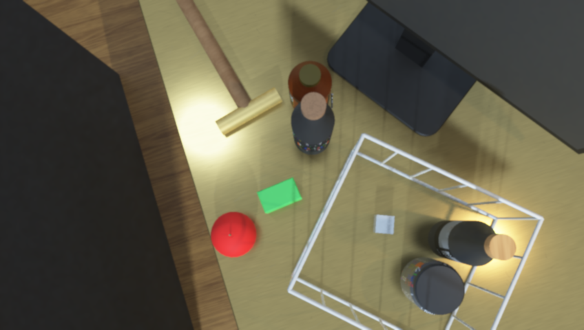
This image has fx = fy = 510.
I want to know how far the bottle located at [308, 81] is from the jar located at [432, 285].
Roughly 0.329 meters in a straight line.

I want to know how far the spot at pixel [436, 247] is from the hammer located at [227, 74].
Roughly 0.422 meters in a straight line.

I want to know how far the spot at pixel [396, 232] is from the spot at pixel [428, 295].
Roughly 0.132 meters in a straight line.

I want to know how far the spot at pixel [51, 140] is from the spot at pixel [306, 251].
Roughly 0.714 meters in a straight line.

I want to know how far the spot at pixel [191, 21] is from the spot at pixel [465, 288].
Roughly 0.610 meters in a straight line.

